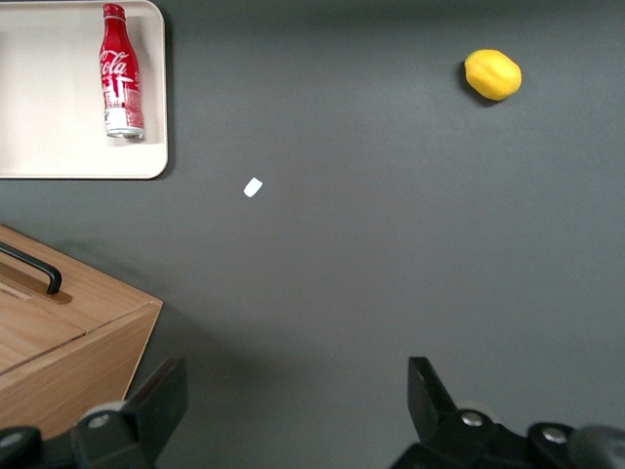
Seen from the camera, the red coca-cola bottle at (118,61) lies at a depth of 53 cm.
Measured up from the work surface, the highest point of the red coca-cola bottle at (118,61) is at 5 cm.
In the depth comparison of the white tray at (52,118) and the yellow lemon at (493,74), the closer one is the yellow lemon.
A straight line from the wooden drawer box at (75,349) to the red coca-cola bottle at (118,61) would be 40 cm long.
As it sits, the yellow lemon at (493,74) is 5 cm tall.
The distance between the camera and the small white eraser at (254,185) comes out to 58 cm.
